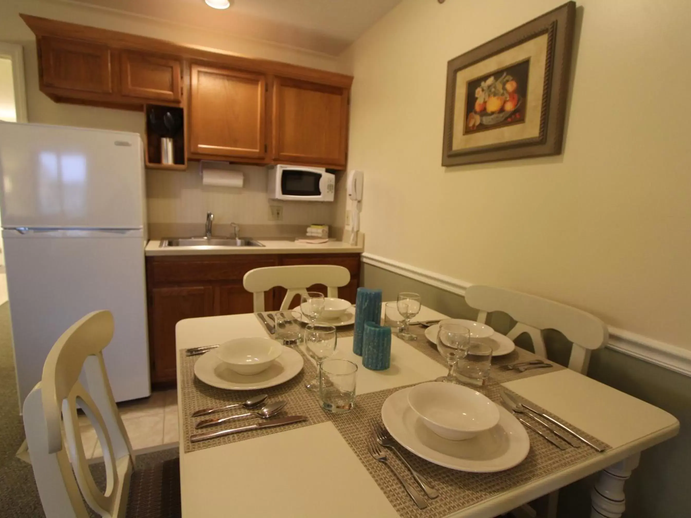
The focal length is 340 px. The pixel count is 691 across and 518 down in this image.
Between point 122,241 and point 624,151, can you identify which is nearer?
point 624,151

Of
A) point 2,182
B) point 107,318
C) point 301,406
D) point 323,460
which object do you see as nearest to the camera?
point 323,460

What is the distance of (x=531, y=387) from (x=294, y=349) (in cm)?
64

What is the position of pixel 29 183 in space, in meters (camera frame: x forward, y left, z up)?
(1.58, 1.53, 0.36)

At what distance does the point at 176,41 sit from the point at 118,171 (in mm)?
1254

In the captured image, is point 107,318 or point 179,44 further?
point 179,44

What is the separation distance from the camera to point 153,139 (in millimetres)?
2358

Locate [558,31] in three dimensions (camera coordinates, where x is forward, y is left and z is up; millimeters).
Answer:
(1215, -727, 779)

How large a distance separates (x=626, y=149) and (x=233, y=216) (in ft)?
7.93

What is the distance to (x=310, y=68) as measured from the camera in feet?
8.08

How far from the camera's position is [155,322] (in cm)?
204

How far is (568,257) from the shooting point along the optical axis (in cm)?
124

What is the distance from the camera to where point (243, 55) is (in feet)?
8.16

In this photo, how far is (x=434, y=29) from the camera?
1795 millimetres

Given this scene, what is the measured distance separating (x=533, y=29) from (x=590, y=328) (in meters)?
1.07

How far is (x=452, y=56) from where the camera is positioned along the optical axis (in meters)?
1.69

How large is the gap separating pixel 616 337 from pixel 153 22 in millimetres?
3069

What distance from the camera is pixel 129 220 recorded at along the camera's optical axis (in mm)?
1772

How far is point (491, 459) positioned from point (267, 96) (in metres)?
2.49

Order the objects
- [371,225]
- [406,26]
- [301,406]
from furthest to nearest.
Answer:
1. [371,225]
2. [406,26]
3. [301,406]

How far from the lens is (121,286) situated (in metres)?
1.82

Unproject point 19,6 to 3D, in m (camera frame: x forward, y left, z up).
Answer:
(2.00, 2.00, 1.55)

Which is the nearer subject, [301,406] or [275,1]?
[301,406]
